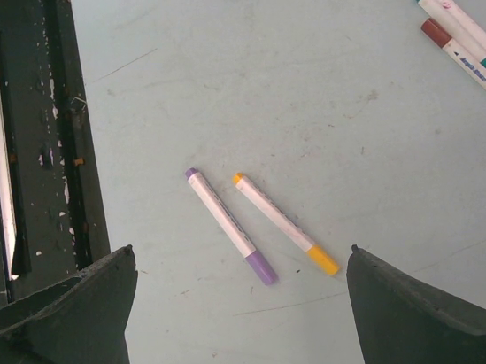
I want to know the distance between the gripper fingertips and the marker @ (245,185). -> 193 mm
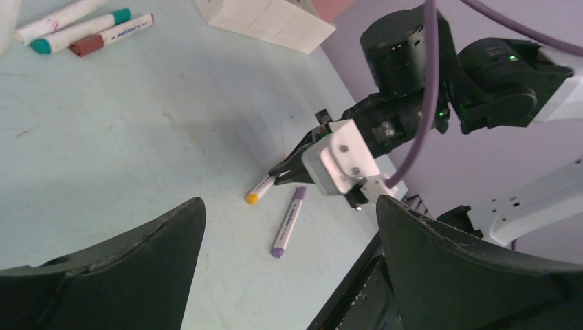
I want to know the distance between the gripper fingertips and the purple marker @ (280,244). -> 193 mm
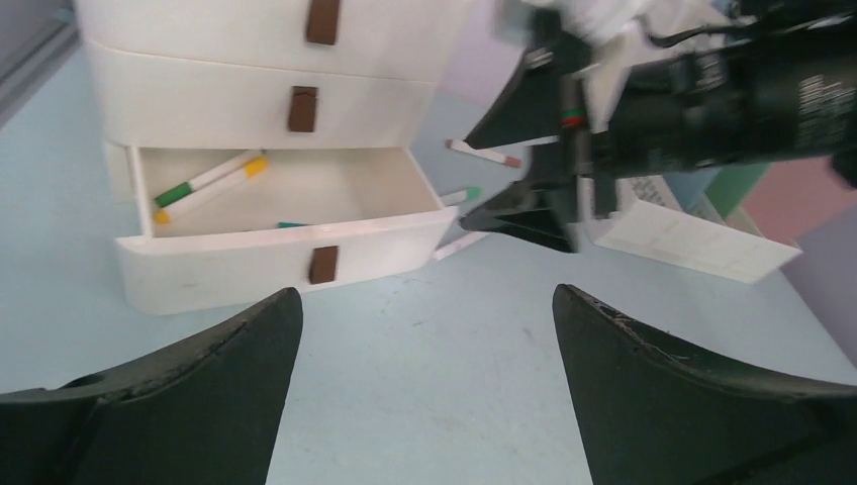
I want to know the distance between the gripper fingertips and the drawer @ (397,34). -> 263 mm
